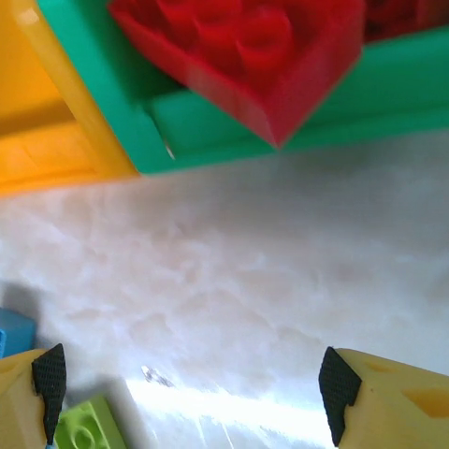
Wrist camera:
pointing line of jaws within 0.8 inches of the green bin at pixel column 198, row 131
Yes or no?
No.
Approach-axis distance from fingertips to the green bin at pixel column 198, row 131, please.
0.056 meters.
